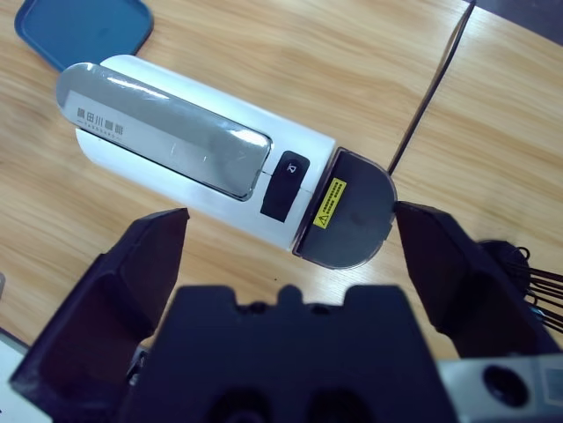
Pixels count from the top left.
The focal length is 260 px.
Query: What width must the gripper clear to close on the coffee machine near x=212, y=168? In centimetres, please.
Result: roughly 9.2 cm
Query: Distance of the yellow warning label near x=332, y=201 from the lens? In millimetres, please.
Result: Roughly 232 mm.
